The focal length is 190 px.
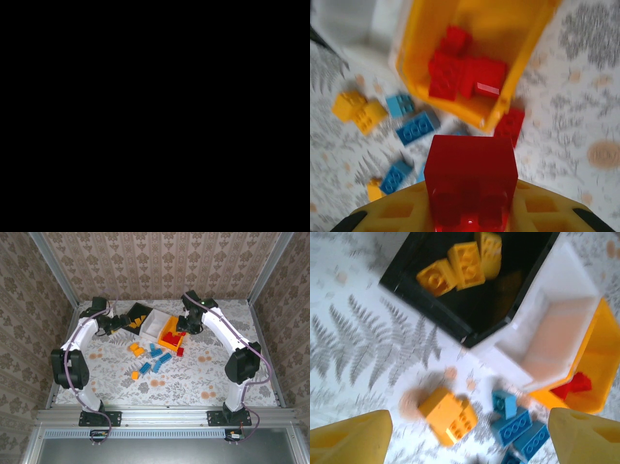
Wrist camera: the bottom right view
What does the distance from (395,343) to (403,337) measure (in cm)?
1.1

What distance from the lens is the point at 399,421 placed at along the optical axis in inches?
8.84

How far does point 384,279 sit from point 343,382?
4.51 inches

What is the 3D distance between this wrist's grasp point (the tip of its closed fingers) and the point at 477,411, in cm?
19.5

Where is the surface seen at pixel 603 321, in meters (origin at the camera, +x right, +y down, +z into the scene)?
(0.232, -0.046, 0.315)

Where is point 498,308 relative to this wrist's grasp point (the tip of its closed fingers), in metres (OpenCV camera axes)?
(0.034, -0.080, 0.121)

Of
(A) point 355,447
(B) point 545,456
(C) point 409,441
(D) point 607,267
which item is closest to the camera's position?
(A) point 355,447

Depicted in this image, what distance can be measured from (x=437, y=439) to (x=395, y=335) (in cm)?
14.4

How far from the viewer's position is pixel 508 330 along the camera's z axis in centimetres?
20.2

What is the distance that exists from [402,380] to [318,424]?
8.8cm

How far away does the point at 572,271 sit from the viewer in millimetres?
264

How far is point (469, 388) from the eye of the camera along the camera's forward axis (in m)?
0.27

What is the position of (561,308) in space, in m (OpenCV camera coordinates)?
(0.153, -0.064, 0.302)

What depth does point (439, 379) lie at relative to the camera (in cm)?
24.6

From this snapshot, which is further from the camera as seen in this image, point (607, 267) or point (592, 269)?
point (607, 267)

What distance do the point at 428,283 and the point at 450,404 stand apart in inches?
5.57

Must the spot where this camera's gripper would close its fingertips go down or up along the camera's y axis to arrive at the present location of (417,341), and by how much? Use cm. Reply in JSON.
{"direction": "up", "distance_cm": 4.2}

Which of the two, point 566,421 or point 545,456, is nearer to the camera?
point 566,421

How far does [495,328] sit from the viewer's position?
0.656ft

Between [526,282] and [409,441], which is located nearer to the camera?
[526,282]

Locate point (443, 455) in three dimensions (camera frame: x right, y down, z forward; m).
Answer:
(-0.032, 0.147, 0.256)

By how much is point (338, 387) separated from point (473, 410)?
0.16 metres

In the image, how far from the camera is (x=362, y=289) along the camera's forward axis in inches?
7.74

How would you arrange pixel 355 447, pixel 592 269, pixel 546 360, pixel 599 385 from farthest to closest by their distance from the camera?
pixel 592 269
pixel 599 385
pixel 546 360
pixel 355 447

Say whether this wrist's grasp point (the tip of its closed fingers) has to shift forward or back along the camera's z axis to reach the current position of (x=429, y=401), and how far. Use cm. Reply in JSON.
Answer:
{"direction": "forward", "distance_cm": 13.6}

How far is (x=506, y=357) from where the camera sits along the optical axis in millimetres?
243

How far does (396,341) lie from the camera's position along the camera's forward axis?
0.22 metres
